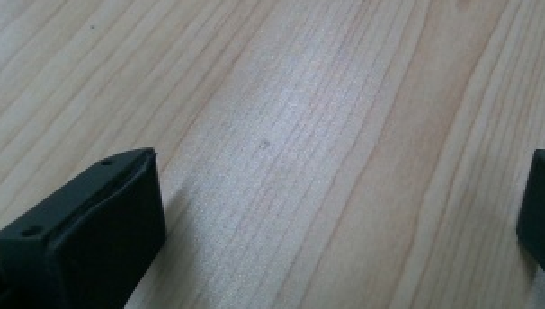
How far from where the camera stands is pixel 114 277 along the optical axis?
7.5 centimetres

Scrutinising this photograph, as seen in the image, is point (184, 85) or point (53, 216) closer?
point (53, 216)

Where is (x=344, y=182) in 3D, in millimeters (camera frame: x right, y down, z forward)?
(19, 7, 103)

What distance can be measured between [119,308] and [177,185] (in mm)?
37

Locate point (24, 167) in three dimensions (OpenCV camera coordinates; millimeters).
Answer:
(-67, 4, 114)

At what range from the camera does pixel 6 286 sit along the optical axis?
65 mm

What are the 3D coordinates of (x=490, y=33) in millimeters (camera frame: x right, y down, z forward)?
(71, -40, 121)

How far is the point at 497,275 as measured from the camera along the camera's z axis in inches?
3.49

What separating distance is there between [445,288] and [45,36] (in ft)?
0.46

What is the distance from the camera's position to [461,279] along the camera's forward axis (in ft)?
0.29

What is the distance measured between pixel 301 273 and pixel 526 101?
0.273ft

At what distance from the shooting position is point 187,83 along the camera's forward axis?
0.400 ft

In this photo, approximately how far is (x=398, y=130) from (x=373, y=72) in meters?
0.02

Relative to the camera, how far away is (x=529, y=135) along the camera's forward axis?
0.341 feet

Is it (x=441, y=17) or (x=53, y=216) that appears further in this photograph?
(x=441, y=17)

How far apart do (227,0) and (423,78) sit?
70 millimetres

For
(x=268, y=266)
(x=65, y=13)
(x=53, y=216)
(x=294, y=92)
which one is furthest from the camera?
(x=65, y=13)

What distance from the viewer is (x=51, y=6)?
0.14m

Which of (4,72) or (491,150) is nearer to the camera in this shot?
(491,150)

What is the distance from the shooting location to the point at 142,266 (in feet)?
0.28

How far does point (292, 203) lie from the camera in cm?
10.2

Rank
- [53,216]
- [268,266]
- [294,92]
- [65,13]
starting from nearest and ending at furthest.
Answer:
[53,216] < [268,266] < [294,92] < [65,13]

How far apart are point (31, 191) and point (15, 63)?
0.149ft
